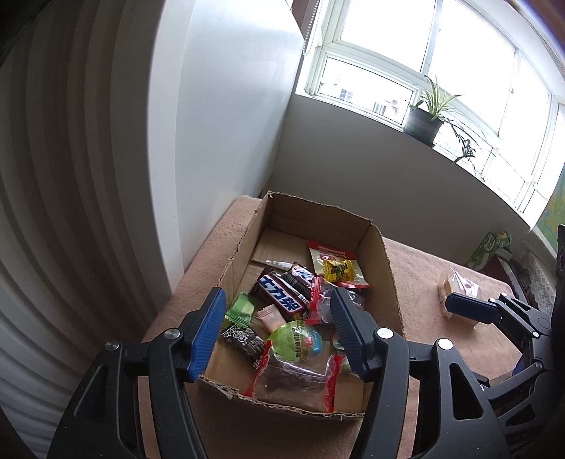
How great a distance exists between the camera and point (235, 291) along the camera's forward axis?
0.23 m

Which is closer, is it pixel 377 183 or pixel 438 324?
pixel 438 324

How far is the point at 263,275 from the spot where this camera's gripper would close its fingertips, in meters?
0.12

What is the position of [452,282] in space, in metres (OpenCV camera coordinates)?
(0.298, 0.083, 0.278)

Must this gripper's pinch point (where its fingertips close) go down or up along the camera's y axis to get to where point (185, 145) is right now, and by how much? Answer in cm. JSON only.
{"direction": "up", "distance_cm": 11.5}

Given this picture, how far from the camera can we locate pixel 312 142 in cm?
71.7

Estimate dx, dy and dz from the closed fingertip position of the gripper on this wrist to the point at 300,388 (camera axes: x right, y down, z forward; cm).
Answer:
(1.8, 8.6, 0.8)

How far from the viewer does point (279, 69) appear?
0.38 m

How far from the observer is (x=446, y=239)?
0.81 m

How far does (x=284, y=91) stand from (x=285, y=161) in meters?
0.30

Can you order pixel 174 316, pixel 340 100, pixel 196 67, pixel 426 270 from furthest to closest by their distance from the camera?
pixel 340 100
pixel 426 270
pixel 174 316
pixel 196 67

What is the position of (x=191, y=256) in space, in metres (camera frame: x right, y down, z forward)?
(-0.113, 0.030, 0.268)

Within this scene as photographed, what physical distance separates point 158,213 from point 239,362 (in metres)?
0.15

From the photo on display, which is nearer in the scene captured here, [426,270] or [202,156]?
[202,156]

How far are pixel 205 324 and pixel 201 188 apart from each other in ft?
0.64

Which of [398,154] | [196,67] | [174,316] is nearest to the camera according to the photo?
[196,67]

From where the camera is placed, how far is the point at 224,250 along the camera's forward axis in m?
0.29

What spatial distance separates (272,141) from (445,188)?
2.349ft

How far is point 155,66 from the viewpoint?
3.30 inches

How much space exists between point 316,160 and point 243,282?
62.6 centimetres

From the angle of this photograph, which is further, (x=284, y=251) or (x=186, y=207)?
(x=284, y=251)

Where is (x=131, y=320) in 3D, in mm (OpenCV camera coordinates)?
(-265, 156, 304)

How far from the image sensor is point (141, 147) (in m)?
0.11

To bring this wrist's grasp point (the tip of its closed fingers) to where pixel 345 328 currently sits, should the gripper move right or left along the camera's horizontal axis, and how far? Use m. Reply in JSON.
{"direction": "right", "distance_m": 0.031}

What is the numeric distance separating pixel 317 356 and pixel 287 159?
0.70 metres

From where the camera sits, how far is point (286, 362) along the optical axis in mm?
152

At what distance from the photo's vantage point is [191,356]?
67 mm
